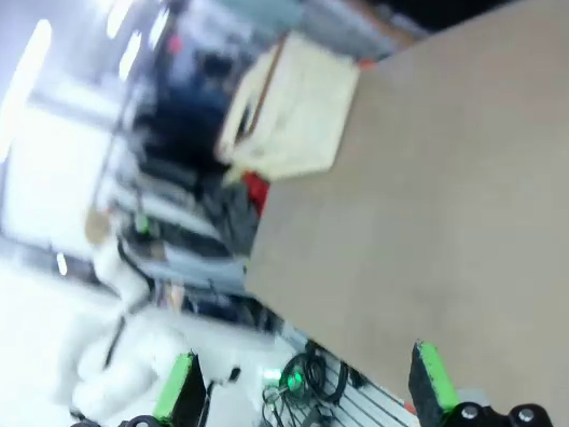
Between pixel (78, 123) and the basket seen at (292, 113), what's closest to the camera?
basket seen at (292, 113)
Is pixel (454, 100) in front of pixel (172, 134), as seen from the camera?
Yep.
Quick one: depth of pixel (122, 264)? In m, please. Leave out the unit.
1.04
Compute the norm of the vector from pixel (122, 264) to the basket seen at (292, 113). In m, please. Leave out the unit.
0.63
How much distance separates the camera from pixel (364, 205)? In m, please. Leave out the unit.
0.71
